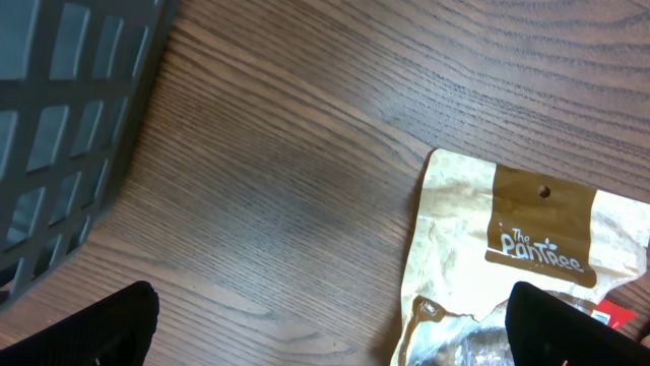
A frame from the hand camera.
### How far is the point at [143, 44] from where the picture was taken? A rough figure will do.
About 16 cm

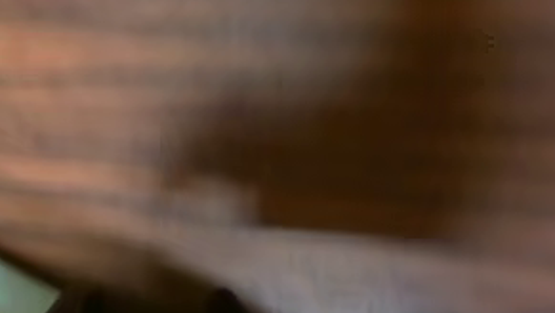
### How far is the point at [346, 6] from where the picture was taken? A rough figure will do.
About 10 cm

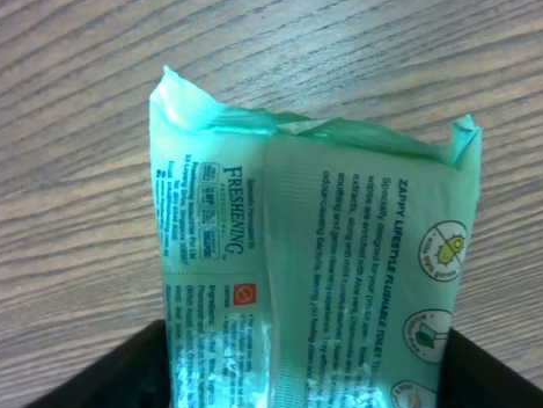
### How far is the point at [390, 282] from where the picture was taken? A rough figure will do.
About 7 cm

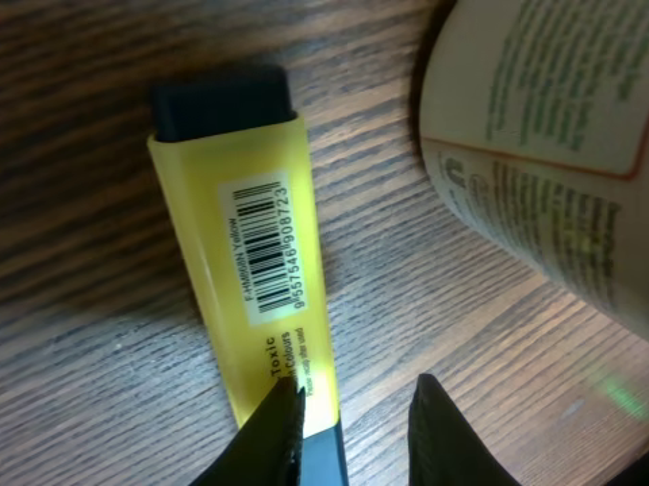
### How far is the point at [110, 182] from where the picture was taken? A rough figure will do.
About 8 cm

